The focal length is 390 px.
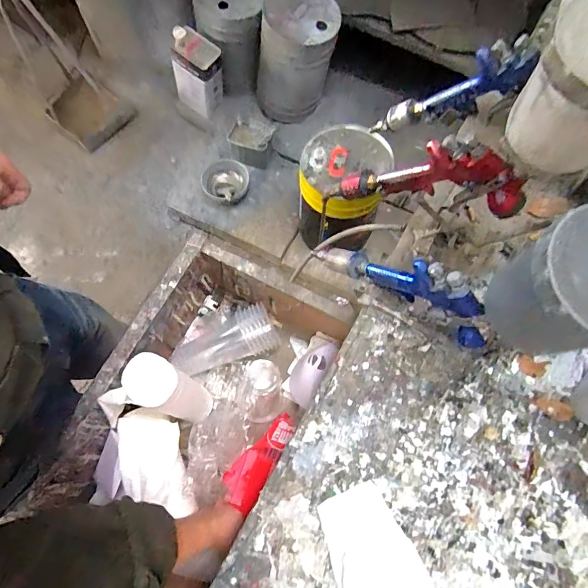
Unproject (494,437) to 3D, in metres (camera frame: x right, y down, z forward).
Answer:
(0.237, 0.174, 0.469)

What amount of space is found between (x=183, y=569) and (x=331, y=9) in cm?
171.5

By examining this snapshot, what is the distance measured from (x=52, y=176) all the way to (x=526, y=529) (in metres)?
1.818

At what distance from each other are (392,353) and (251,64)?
1.464 meters

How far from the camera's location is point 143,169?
164.0 centimetres

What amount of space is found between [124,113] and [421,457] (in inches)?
74.68

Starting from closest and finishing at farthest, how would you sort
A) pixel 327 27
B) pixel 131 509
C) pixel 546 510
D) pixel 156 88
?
1. pixel 131 509
2. pixel 546 510
3. pixel 327 27
4. pixel 156 88

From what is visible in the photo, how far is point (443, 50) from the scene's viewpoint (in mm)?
1572

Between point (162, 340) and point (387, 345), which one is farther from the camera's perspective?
point (162, 340)

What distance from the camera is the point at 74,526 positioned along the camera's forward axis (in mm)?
344

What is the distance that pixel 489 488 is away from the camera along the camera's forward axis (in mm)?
447

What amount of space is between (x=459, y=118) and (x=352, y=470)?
0.528 meters

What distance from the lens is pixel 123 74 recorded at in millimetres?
1727

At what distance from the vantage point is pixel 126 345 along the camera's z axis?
57.5cm

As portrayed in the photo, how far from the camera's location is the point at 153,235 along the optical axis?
1573 millimetres

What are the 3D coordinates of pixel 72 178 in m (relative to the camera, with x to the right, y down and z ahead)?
(-0.900, -0.458, 1.566)

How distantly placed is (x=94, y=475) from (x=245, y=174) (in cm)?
119.6

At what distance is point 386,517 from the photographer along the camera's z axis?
1.392 feet

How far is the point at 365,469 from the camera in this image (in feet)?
1.466

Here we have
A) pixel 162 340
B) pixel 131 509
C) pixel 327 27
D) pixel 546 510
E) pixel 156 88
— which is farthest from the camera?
pixel 156 88

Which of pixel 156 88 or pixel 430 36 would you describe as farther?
pixel 156 88

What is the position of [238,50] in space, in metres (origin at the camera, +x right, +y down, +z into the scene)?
(-0.218, -0.907, 1.547)
